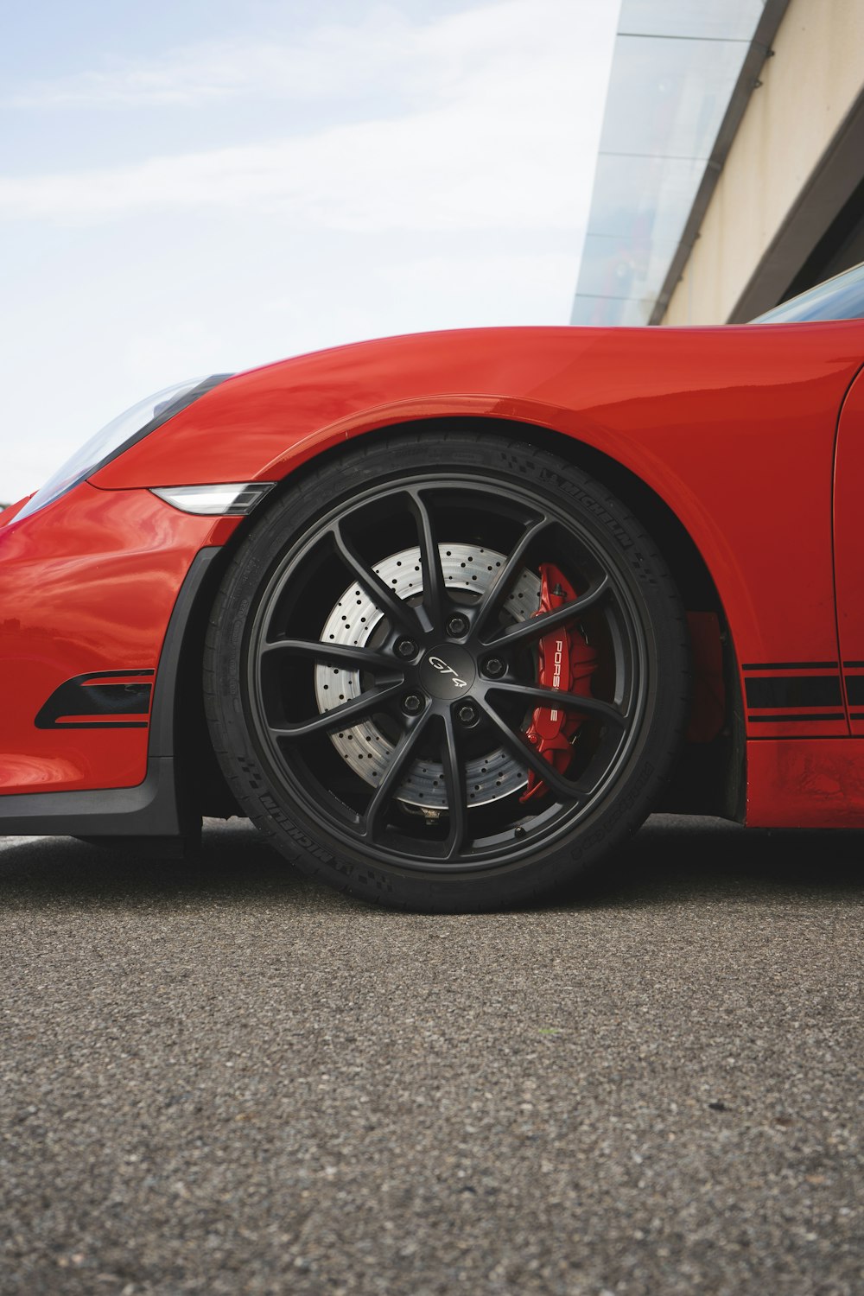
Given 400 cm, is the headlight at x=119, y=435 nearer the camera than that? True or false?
true
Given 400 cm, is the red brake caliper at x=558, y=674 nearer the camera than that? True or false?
true
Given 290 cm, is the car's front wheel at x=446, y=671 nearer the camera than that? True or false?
true
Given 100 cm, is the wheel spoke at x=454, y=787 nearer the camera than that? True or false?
false
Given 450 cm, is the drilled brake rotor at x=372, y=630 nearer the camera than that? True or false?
true
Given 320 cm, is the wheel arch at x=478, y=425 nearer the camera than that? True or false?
true
